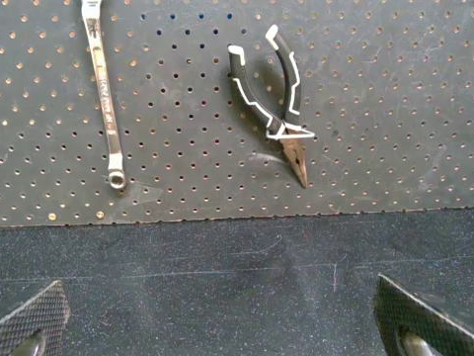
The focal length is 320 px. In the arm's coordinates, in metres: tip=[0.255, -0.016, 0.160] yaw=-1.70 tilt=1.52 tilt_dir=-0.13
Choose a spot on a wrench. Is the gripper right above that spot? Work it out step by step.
Wrench: pixel (104, 94)
Going straight down, the gripper lands: below the picture
Error right in the picture ≈ -0.117 m
Error up in the picture ≈ 0.225 m
Picture right, in the arm's axes = (cos(yaw), sin(yaw)) = (cos(-1.70), sin(-1.70)) = (-0.129, -0.992)
Picture up, in the arm's axes = (-sin(yaw), cos(yaw)) = (0.992, -0.129)
Move = error right * picture right + error up * picture up = -0.117 * (-0.129, -0.992) + 0.225 * (0.992, -0.129) = (0.238, 0.087) m
New position = tip + move = (0.255, -0.016) + (0.238, 0.087) = (0.493, 0.071) m
Distance to move = sqrt(0.238^2 + 0.087^2) = 0.253 m
Lined up (within 0.02 m)? 0.253 >= 0.02, so no
